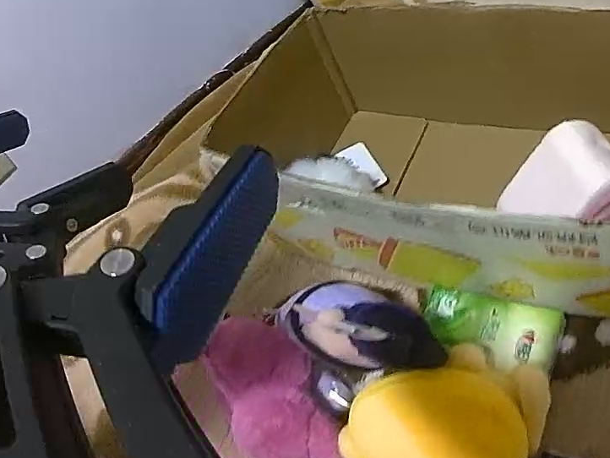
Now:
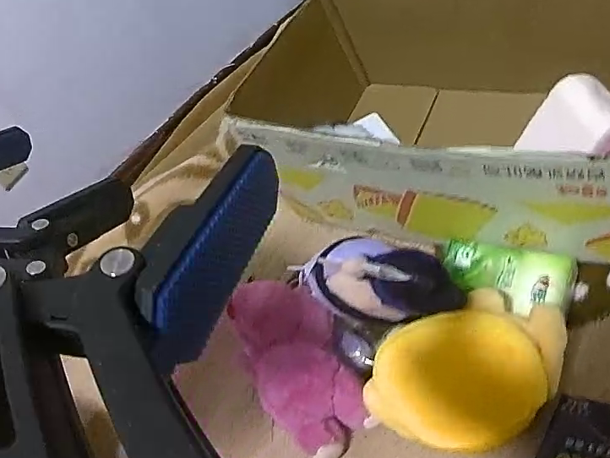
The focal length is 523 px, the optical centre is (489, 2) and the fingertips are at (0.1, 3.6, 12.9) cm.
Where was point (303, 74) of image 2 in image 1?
[288, 99]
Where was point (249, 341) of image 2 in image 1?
[224, 380]
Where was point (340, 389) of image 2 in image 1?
[315, 434]
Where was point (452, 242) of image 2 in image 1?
[435, 288]
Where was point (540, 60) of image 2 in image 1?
[536, 95]
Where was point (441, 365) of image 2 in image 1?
[418, 416]
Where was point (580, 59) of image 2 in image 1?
[577, 97]
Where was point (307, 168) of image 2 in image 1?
[286, 207]
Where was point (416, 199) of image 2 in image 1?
[398, 247]
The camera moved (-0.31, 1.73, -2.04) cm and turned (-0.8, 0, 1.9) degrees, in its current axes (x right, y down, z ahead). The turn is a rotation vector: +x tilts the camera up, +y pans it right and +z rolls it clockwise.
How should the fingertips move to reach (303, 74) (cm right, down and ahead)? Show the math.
Match in image 1: (288, 99)
Lens distortion: too large to triangulate
Estimated depth ≈ 36.1 cm
Right of the camera ≈ -13.6 cm
Down from the camera ≈ 5.3 cm
Offset = (right, down, depth) − fingertips = (-13.6, 5.3, 36.1) − (0.1, 3.6, 12.9) = (-13.7, 1.7, 23.2) cm
Would closing now pinch that exact spot? no
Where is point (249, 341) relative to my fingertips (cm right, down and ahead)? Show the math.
Match in image 1: (224, 380)
Lens distortion: too large to triangulate
Estimated depth ≈ 22.4 cm
Right of the camera ≈ -13.5 cm
Down from the camera ≈ 19.0 cm
Offset = (right, down, depth) − fingertips = (-13.5, 19.0, 22.4) − (0.1, 3.6, 12.9) = (-13.6, 15.4, 9.5) cm
Would closing now pinch that exact spot? no
